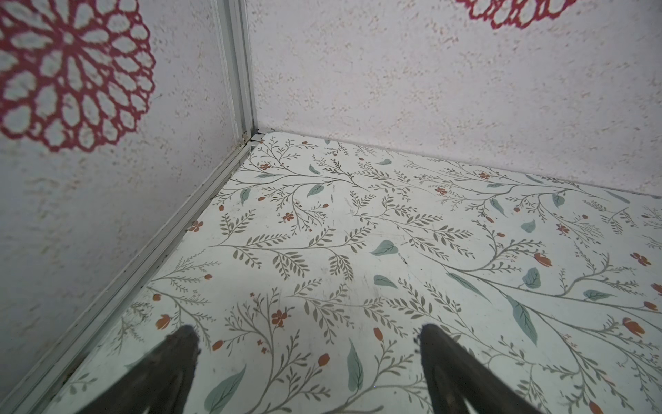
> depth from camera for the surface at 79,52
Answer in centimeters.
20.0
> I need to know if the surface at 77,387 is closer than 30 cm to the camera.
Yes.
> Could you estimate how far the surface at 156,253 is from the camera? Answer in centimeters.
30.7
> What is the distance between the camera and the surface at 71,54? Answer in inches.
7.7
